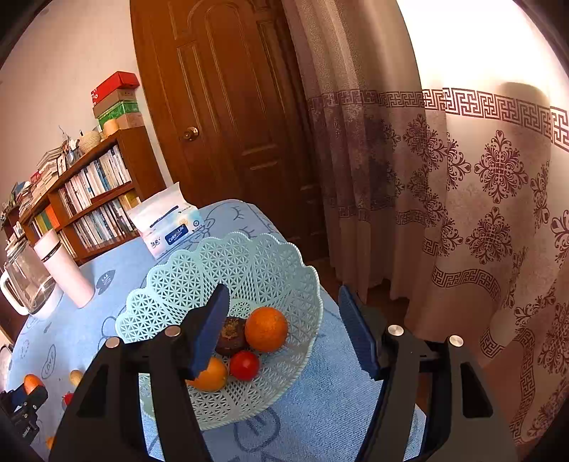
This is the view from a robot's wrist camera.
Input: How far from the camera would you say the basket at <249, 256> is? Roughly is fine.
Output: 0.25 meters.
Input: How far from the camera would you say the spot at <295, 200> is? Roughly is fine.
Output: 1.18 meters.
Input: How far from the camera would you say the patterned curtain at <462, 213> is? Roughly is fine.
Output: 0.32 meters.
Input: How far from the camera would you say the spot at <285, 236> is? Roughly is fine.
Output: 1.28 meters.
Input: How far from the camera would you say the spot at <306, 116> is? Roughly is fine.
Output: 0.97 meters.
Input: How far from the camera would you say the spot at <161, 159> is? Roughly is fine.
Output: 1.01 meters.
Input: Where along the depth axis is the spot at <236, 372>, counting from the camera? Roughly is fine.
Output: 0.15 meters.
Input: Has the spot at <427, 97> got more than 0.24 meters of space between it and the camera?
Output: Yes.
